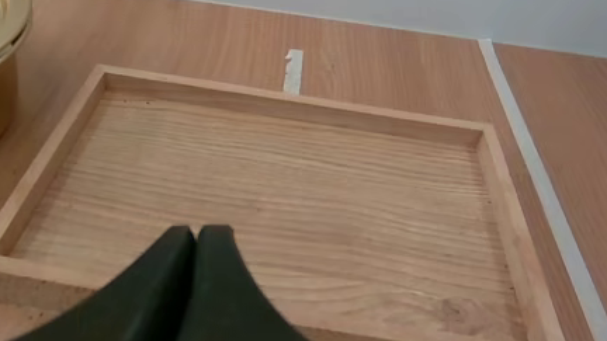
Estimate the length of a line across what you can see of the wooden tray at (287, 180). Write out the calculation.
Physical size ≈ 26.0 cm
Edge pixels: (23, 178), (539, 264)
Size in the image = √((539 - 23)² + (264 - 178)²) = 523 px
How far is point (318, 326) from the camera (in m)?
0.226
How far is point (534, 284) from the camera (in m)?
0.255
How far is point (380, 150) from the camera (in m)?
0.340
